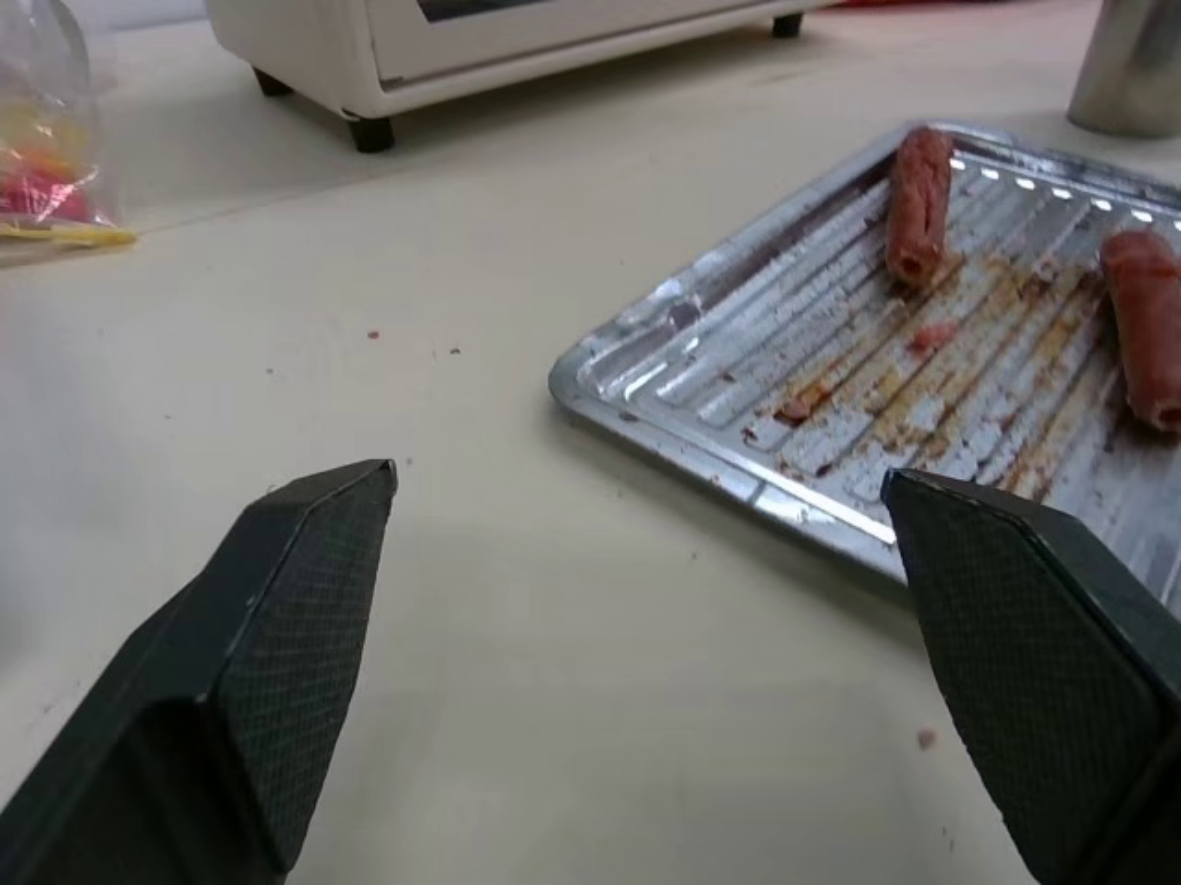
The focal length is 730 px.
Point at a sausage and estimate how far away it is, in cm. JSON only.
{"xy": [919, 188], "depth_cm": 23.7}
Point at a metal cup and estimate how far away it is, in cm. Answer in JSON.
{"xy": [1130, 82], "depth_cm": 31.6}
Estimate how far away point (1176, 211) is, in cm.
25.0
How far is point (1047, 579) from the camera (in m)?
0.068
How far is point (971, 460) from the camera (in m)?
0.164
